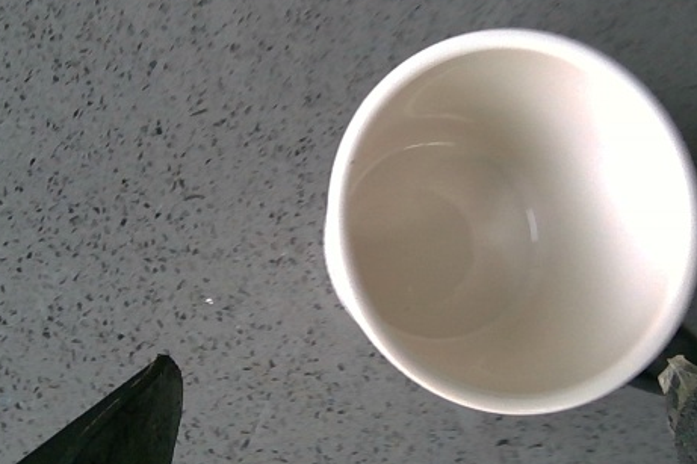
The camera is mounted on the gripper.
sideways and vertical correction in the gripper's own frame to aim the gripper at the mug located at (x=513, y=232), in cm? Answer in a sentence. The in-plane displacement from the gripper axis to the mug located at (x=513, y=232) amounts to 4.7cm to the right and 3.9cm down.
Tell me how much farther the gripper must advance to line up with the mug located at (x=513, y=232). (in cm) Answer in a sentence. The approach depth from the fingertips to the mug located at (x=513, y=232) is about 12.6cm.
